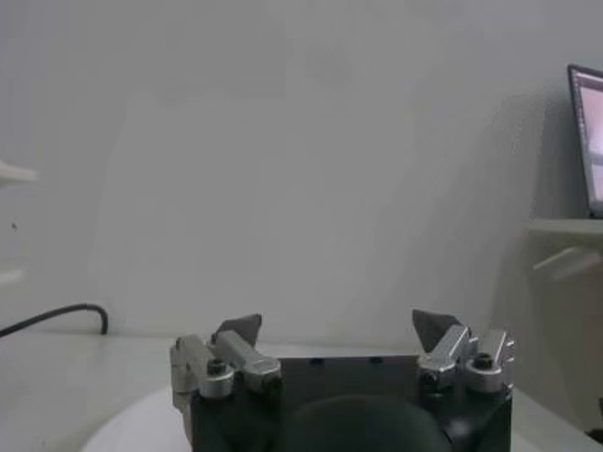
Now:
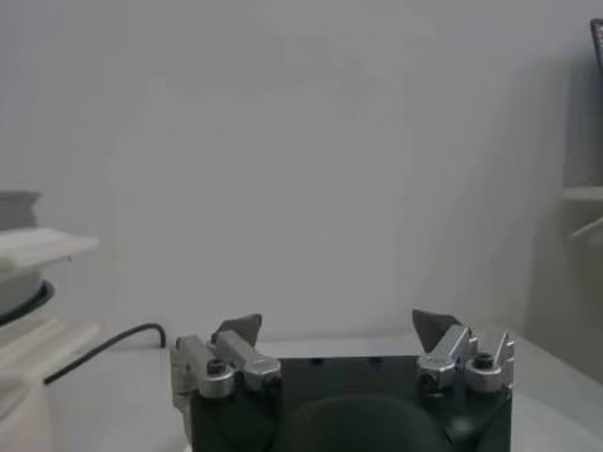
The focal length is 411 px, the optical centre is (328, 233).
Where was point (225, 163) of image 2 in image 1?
[197, 148]
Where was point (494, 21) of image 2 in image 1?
[479, 52]
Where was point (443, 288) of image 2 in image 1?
[405, 306]
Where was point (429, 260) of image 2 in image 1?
[394, 275]
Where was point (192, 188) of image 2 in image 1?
[159, 169]
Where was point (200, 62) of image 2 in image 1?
[186, 43]
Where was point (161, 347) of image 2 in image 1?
[102, 333]
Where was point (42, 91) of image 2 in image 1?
[11, 45]
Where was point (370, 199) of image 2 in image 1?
[341, 205]
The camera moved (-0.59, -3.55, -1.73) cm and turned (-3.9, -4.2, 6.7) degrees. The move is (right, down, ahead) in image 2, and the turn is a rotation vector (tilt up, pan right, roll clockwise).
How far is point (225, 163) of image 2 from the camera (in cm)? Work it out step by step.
In image 1: (197, 148)
Lens distortion: small
With the camera's turn undone = (197, 148) rotated by (3.9, 4.2, -6.7) degrees = (217, 135)
Shift in y = 135 - 163 = -28 px
Pixels from centre = 135 - 233 = -98 px
Depth = (focal length · move down - pixels from centre · move ahead) / shift = (411 · (-3.55) - (-98) · (-1.73)) / (-28) = (-1459.05 - 169.54) / (-28) = -1628.59 / (-28) = 58.2 cm
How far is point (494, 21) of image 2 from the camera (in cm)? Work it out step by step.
In image 1: (479, 52)
Lens distortion: small
With the camera's turn undone = (479, 52) rotated by (3.9, 4.2, -6.7) degrees = (495, -8)
Shift in y = -8 - 21 = -29 px
Pixels from centre = -8 - 233 = -241 px
Depth = (focal length · move down - pixels from centre · move ahead) / shift = (411 · (-3.55) - (-241) · (-1.73)) / (-29) = (-1459.05 - 416.93) / (-29) = -1875.98 / (-29) = 64.7 cm
